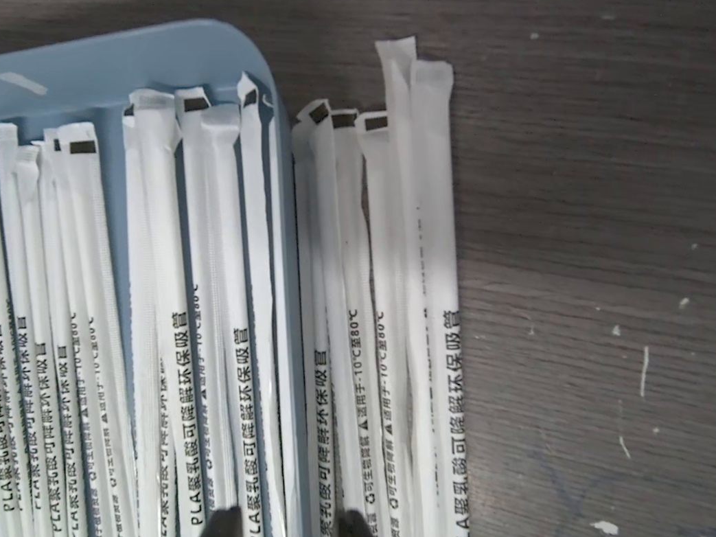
Let me know the depth of point (243,64). [metres] Answer: Maybe 0.154 metres.
Answer this for the image: point (482,87) closer to the camera than point (287,533)? Answer: yes
What's the distance to point (582,371) from the camera position in metres? Answer: That's 0.176 metres.
Along the viewing direction, how far away is point (616,234) in metres? Answer: Approximately 0.168 metres.
